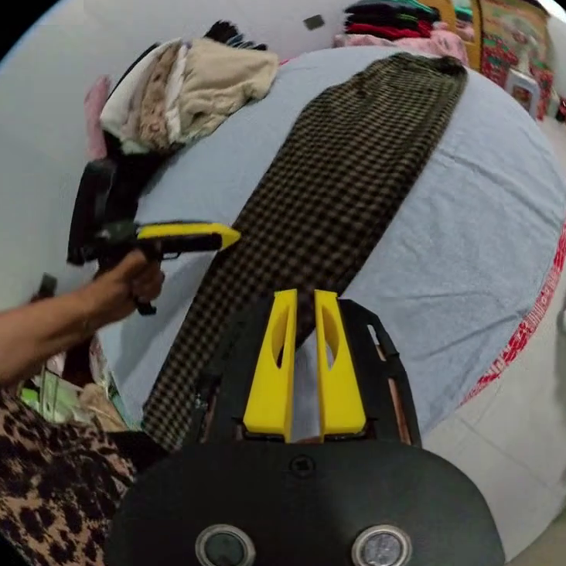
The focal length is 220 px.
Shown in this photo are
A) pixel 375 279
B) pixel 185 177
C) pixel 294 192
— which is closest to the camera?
pixel 375 279

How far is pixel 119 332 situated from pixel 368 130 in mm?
825

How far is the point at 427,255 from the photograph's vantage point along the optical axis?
26.4cm

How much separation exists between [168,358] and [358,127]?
62.2 centimetres

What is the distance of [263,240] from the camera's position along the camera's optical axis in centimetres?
37.7

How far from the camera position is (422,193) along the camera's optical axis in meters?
0.300

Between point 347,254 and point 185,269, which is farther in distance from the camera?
point 185,269

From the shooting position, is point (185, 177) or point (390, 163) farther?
point (185, 177)

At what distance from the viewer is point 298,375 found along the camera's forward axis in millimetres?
277

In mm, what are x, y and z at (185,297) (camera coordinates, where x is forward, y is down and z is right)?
(435, 26, -208)

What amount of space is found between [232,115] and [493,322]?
1.032 m

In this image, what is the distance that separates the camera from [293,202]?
377mm

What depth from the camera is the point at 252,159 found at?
0.520 meters

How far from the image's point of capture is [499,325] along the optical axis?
0.186 m

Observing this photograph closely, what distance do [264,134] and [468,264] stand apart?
60.3 cm

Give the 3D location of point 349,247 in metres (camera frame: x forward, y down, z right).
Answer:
(0.306, -0.053, 0.096)

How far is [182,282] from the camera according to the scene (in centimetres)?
45.6

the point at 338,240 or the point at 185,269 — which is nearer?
the point at 338,240

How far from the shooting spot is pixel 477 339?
0.196 meters

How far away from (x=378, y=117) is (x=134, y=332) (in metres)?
0.785

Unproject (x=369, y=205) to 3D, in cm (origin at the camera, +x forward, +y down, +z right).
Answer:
(31.3, -12.5, 13.3)

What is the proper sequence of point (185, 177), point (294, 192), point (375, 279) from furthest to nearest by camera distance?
point (185, 177), point (294, 192), point (375, 279)

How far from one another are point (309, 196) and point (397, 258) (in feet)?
0.607
